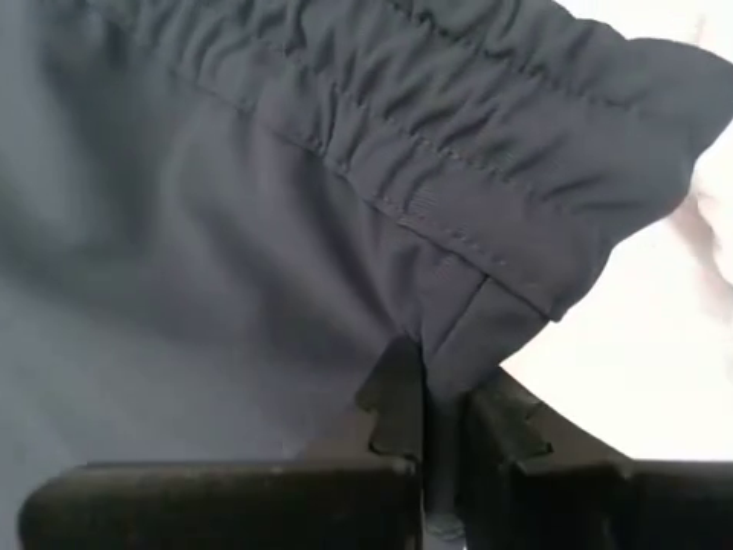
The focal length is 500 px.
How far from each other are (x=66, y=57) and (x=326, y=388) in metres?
0.119

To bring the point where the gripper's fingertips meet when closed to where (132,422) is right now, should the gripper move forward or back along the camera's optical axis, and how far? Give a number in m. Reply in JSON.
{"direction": "forward", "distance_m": 0.029}

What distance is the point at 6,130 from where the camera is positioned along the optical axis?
14.5cm

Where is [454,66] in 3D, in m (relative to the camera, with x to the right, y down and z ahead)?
(0.021, -0.049, 0.115)

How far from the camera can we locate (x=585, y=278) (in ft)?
0.344

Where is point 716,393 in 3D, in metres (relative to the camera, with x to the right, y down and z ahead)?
(0.093, 0.032, 0.127)

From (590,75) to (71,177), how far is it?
0.139 metres

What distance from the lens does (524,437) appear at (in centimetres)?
6.3

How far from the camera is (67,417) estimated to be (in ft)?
0.468

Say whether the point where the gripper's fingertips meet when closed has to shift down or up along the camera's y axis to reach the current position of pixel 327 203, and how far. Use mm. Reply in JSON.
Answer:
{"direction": "up", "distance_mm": 37}

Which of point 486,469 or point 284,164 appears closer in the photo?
point 486,469

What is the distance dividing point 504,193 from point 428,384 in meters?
0.051

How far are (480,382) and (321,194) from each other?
0.221ft

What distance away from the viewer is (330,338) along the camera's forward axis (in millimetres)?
126

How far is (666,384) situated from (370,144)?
10.0cm

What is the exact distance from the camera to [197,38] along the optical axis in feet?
0.427

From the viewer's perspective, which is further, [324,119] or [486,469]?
[324,119]

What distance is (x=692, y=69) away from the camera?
0.106 m

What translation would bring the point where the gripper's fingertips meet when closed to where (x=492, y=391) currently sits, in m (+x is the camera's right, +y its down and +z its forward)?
(0.005, -0.001, -0.032)

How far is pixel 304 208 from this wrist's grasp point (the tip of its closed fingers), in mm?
50

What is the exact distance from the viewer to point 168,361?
0.450 ft

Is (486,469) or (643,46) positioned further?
(643,46)

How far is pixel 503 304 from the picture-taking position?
10.7 cm

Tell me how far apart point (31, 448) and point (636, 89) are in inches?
7.35

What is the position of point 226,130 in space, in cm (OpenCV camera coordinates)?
(-3.7, -3.8, 13.2)
